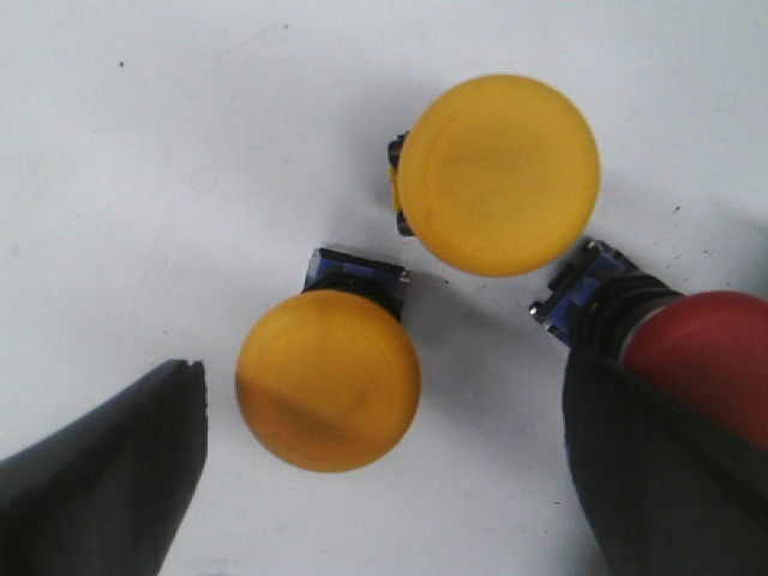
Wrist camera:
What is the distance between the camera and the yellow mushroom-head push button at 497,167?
0.112 m

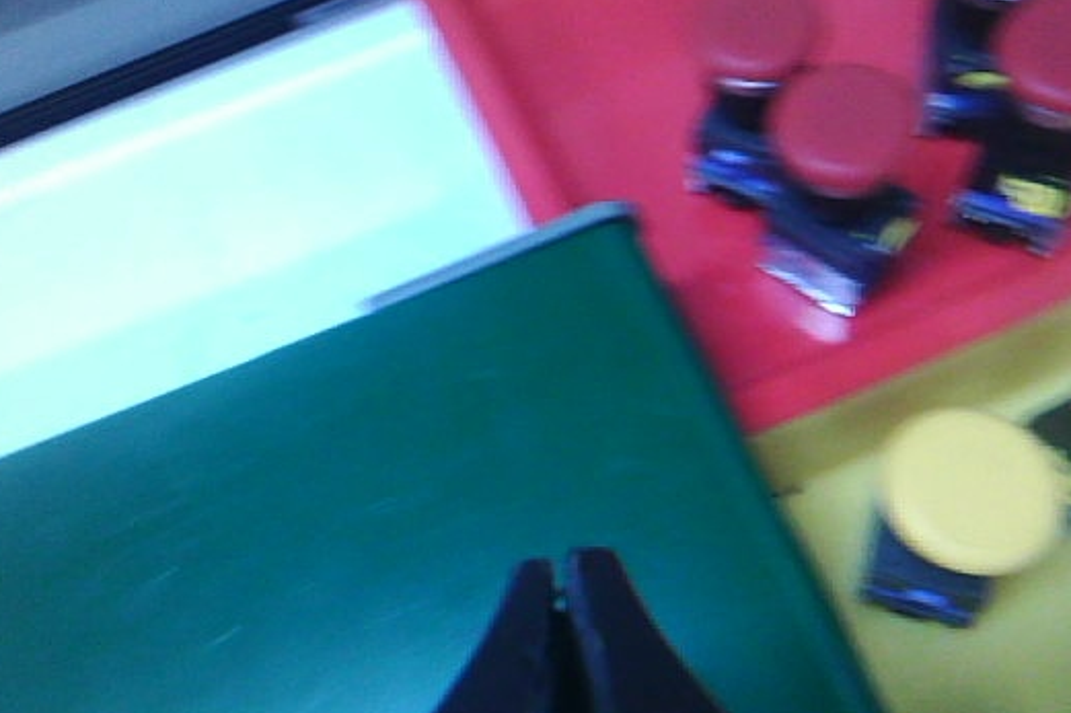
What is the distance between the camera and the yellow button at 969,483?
0.228 m

